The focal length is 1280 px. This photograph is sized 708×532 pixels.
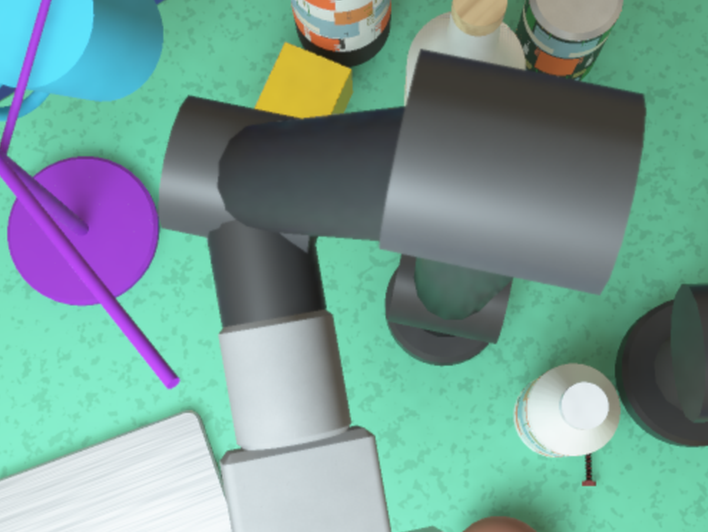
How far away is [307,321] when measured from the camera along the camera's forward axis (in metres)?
0.600

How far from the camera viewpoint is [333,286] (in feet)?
3.221

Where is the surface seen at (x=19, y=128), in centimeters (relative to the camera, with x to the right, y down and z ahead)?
(-26.4, -10.9, 100.7)

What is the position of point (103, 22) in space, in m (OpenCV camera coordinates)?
(-0.154, -0.150, 0.783)

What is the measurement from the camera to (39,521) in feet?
3.102

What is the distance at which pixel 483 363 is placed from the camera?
3.182 ft

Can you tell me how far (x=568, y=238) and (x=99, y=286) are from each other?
14.66 inches

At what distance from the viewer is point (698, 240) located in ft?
3.222

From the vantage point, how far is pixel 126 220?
979 millimetres

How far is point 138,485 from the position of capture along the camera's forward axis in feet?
3.111

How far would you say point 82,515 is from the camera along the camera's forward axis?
946 mm
